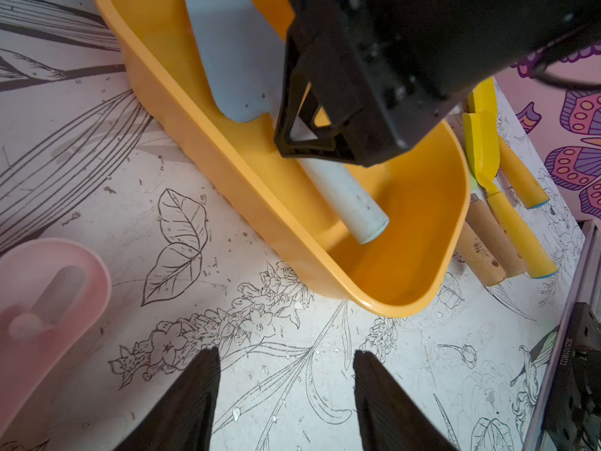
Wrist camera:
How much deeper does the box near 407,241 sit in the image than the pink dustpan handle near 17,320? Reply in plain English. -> By about 10.9 cm.
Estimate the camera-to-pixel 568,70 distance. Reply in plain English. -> About 40.4 cm from the camera.
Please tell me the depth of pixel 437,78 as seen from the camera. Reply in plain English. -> I'd say 8.0 cm.
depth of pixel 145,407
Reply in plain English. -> Looks like 12.8 cm.
